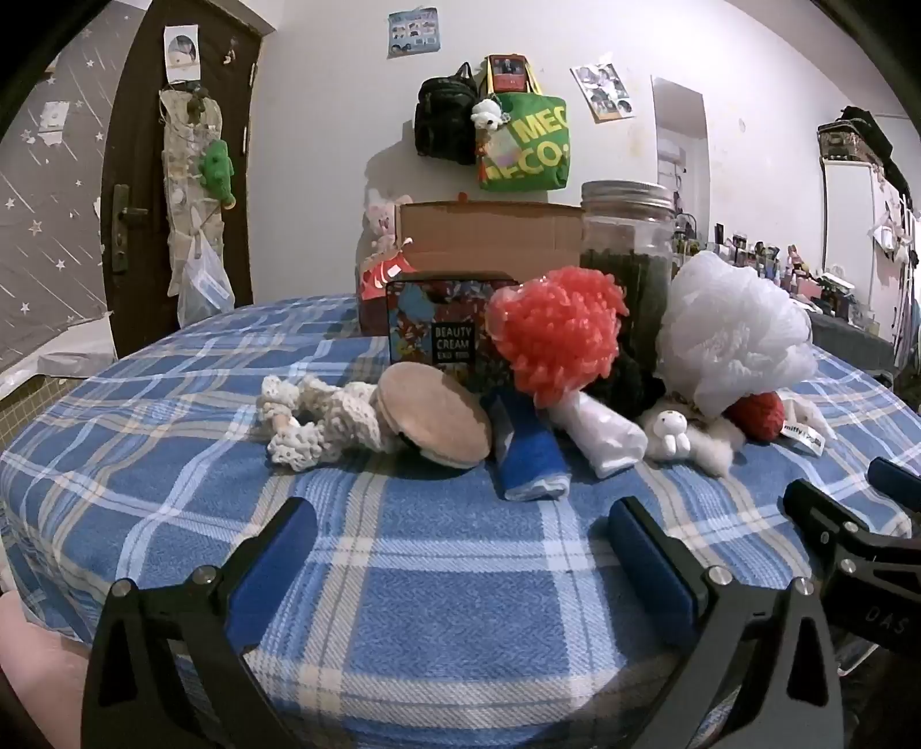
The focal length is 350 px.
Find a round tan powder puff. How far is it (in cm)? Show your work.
Pixel: (435, 418)
Opposite edges: (385, 371), (485, 457)
Apparent size = sqrt((485 - 385)^2 + (457 - 371)^2) = 132 px
Physical size ≈ 5.2 cm
Distance = focal length * physical size / apparent size = 350 * 5.2 / 132 = 13.8 cm
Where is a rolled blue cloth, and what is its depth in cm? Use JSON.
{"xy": [530, 458], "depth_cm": 12.8}
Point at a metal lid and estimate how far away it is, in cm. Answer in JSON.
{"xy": [627, 195], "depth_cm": 14.7}
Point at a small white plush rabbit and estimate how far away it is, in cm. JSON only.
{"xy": [671, 435], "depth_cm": 13.6}
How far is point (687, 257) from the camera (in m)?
1.200
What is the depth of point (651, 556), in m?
0.075
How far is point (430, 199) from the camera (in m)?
1.207
